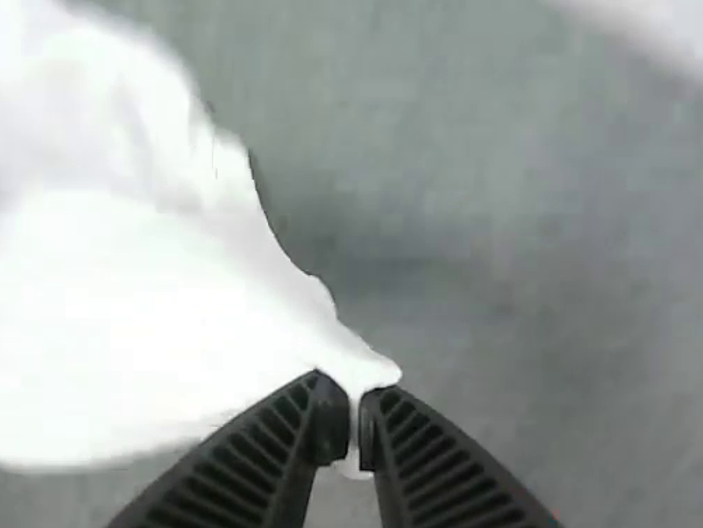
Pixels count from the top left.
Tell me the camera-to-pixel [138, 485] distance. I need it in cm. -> 31.0 centimeters.
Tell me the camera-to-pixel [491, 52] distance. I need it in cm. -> 39.6 centimeters.
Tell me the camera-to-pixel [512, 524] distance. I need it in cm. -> 8.7 centimeters.
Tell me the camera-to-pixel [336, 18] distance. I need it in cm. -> 38.2 centimeters.
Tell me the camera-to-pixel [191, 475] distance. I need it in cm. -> 9.7 centimeters.
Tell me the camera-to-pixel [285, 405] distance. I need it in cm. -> 11.9 centimeters.
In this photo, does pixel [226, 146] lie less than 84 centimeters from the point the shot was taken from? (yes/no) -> Yes.
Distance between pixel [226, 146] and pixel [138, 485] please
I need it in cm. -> 17.8 centimeters.
